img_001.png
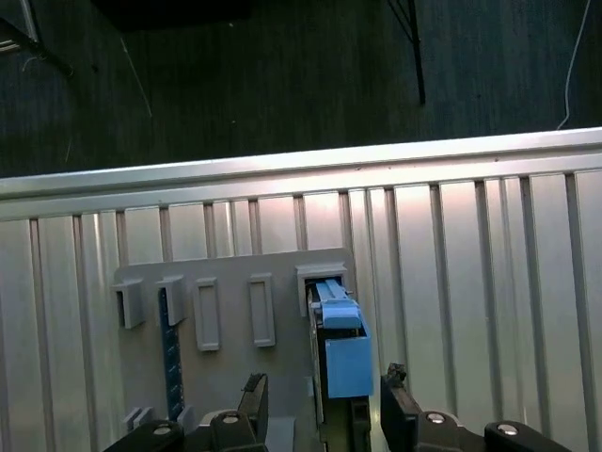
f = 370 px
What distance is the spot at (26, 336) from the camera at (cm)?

32.5 centimeters

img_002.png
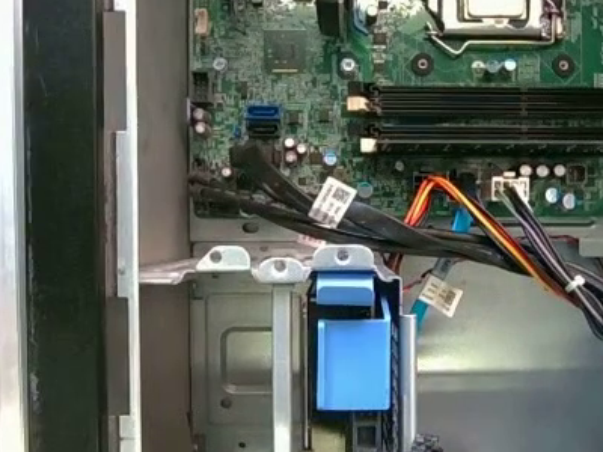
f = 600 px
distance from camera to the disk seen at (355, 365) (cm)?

17.0 centimeters

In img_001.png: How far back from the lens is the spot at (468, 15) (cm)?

115.7 centimeters

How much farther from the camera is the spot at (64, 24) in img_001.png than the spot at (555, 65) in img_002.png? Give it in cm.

83.8 centimeters

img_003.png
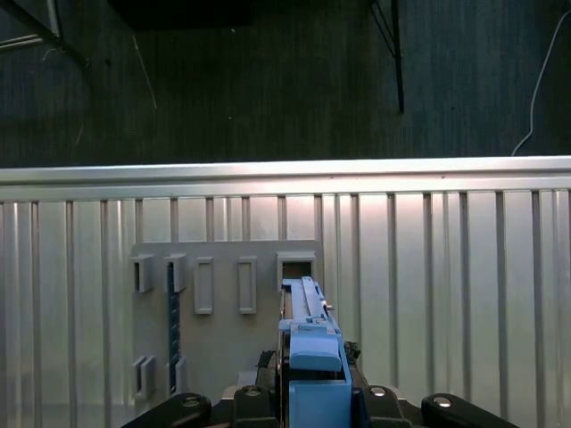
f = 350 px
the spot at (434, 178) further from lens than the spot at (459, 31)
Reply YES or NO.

NO

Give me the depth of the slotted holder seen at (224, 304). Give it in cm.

37.5 centimeters

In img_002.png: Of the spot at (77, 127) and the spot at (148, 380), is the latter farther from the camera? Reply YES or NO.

YES

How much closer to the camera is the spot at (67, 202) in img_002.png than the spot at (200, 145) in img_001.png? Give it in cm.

97.6 centimeters

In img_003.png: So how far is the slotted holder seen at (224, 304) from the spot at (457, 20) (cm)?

130.0 centimeters

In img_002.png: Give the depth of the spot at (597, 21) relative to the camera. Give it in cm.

30.4 centimeters

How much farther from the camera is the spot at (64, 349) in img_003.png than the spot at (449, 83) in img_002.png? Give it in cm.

8.1 centimeters

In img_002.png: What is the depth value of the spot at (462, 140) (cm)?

29.7 centimeters

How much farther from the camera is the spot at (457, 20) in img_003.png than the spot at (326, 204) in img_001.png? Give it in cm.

87.1 centimeters

